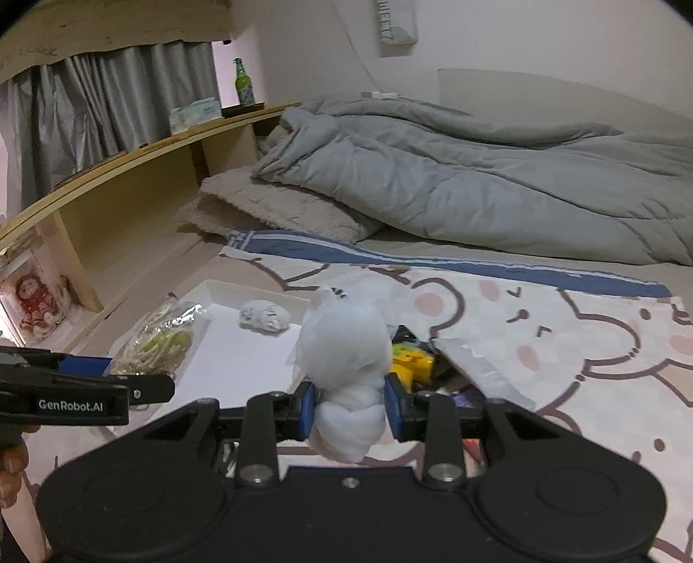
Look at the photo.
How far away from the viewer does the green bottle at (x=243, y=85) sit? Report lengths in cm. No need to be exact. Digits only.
102
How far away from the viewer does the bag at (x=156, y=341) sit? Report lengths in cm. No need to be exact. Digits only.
19
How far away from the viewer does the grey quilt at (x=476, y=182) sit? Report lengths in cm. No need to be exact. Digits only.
65
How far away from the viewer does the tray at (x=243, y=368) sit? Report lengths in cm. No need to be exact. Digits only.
43
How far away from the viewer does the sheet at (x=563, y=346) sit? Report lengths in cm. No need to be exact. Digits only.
38
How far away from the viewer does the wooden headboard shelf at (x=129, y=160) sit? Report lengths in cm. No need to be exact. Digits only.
55
